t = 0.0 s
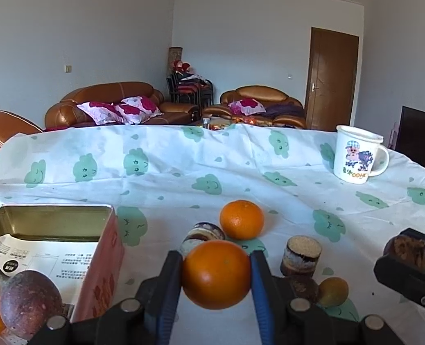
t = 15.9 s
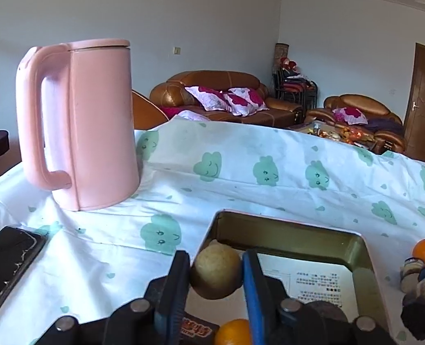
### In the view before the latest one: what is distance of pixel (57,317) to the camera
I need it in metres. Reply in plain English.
The camera is 0.062 meters from pixel (57,317).

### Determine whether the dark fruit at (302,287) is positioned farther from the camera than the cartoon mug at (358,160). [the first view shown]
no

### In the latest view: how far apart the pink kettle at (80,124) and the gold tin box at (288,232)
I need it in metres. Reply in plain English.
About 0.257 meters, straight-line.

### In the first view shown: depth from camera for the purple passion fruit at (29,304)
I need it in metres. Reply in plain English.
About 0.106 meters.

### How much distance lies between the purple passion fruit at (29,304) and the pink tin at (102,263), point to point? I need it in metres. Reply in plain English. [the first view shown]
About 0.064 meters apart.

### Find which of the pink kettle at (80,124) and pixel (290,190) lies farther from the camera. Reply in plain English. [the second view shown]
That would be pixel (290,190).

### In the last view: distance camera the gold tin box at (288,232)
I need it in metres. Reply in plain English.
About 0.229 meters from the camera.

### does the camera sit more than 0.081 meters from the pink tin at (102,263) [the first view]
yes

